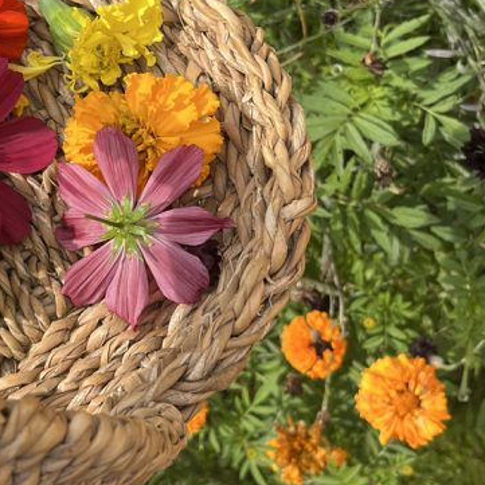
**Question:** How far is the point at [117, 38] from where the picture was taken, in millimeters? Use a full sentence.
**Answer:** Along the camera's viewing axis, the point at [117, 38] is 497 millimeters out.

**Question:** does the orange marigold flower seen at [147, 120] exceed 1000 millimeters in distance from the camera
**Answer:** no

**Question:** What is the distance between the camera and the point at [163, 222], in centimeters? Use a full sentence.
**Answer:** The range from the camera to the point at [163, 222] is 49.5 centimeters.

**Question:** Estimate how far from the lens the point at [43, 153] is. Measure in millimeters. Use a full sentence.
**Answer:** Looking through the camera, the point at [43, 153] is about 527 millimeters away.

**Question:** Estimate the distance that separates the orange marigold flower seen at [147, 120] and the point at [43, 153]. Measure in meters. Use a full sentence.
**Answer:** distance from the orange marigold flower seen at [147, 120] to the point at [43, 153] is roughly 0.049 meters

